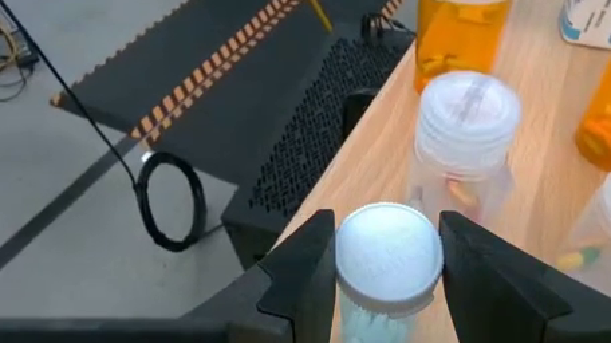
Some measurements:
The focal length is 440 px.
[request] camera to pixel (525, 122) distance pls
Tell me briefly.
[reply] It's roughly 0.7 feet from the lens.
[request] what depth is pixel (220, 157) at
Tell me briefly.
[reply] About 5.0 feet from the camera.
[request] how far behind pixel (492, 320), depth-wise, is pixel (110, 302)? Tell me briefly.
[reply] Around 3.8 feet, I think.
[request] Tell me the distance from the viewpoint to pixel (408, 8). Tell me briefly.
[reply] The camera is 6.8 feet from pixel (408, 8).
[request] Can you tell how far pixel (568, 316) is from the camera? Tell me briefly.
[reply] About 0.2 feet from the camera.
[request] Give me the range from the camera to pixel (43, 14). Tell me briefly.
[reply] Depth: 7.6 feet.
